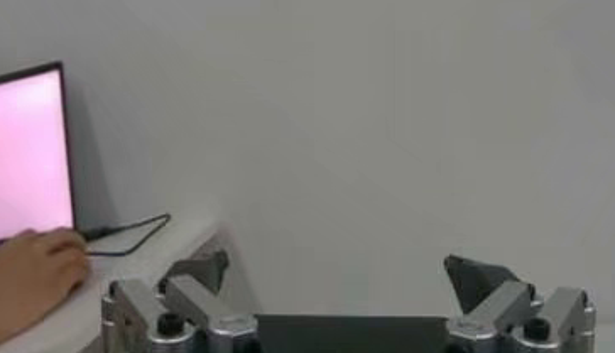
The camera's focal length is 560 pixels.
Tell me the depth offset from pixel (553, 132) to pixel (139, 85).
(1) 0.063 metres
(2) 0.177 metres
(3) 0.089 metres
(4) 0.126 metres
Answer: 4
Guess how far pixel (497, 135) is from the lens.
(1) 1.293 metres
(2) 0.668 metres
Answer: 2
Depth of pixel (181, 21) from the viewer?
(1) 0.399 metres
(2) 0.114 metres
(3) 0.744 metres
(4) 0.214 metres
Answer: 3
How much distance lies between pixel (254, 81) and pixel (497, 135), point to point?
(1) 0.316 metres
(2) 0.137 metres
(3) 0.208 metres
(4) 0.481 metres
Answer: 1
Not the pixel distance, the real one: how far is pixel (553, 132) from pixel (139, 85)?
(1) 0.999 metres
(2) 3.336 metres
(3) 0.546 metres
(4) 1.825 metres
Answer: 3
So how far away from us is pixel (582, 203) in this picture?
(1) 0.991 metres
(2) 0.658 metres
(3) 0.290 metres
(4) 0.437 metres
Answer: 2
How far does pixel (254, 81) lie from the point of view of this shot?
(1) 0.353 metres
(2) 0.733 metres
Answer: 2
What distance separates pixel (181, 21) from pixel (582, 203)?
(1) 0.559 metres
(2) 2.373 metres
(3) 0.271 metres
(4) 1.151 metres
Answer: 1
